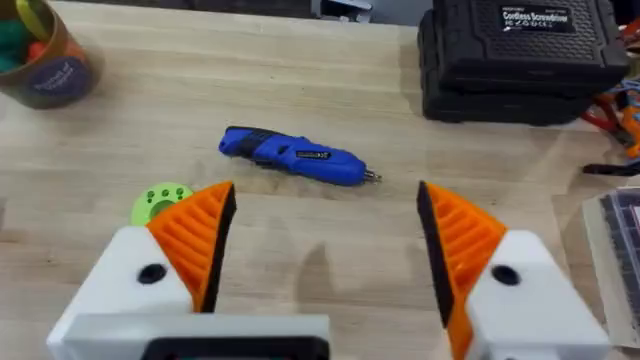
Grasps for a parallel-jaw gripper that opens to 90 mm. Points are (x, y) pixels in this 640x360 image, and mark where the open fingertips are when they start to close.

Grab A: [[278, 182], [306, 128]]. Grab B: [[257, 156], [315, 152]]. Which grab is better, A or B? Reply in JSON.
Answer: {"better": "A", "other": "too_narrow"}

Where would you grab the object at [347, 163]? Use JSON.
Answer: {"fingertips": [[286, 179], [301, 133]]}

